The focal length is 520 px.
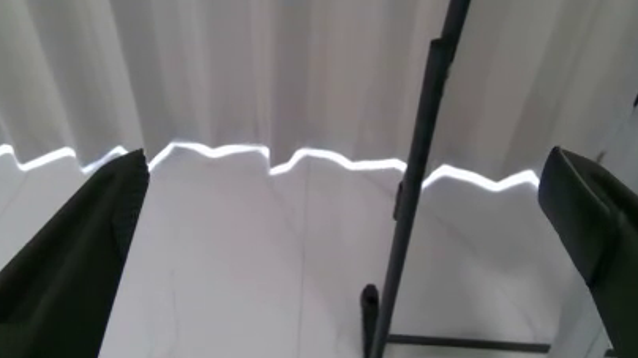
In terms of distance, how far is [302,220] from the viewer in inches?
52.66

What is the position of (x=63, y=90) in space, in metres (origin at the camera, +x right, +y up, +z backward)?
(-0.645, 0.223, -1.271)

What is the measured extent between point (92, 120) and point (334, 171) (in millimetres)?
680

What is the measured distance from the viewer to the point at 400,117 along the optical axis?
1.386 meters

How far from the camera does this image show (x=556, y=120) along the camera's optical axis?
4.400ft

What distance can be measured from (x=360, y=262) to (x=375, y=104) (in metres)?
0.419

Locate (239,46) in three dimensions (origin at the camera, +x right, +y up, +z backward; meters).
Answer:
(-0.192, 0.319, -1.232)

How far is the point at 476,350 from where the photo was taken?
3.583 feet

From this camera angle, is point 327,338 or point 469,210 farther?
point 469,210

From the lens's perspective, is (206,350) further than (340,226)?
No

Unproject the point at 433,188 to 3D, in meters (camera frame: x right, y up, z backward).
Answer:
(0.323, -0.028, -1.458)

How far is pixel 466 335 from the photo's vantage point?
44.04 inches

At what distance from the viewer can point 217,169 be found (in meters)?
1.457

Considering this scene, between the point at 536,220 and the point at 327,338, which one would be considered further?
the point at 536,220

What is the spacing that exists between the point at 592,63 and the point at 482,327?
67.2 cm

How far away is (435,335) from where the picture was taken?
43.81 inches

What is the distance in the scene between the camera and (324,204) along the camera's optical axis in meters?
1.382

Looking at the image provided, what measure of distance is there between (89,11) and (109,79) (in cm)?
18.7

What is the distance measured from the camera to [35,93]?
52.00 inches

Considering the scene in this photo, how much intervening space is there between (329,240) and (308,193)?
173 millimetres

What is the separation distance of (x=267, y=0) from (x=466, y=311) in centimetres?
82.8
